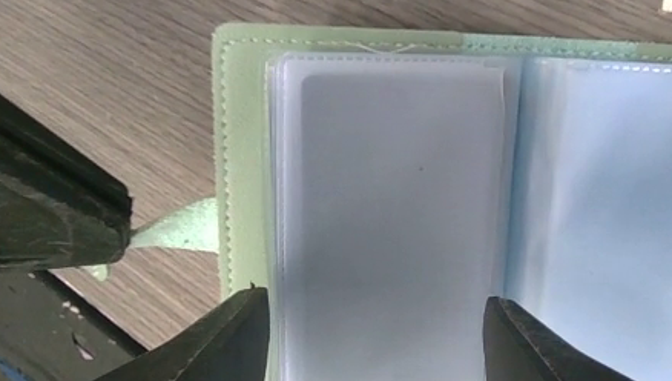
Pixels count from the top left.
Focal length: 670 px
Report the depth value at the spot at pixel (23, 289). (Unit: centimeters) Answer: It's 30.6 centimeters away.
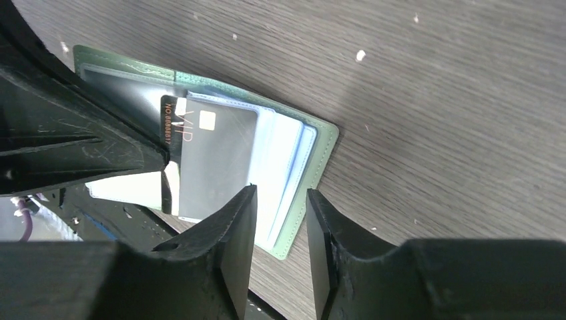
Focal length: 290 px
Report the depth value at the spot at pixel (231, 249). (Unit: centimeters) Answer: It's 8.7 centimeters away.
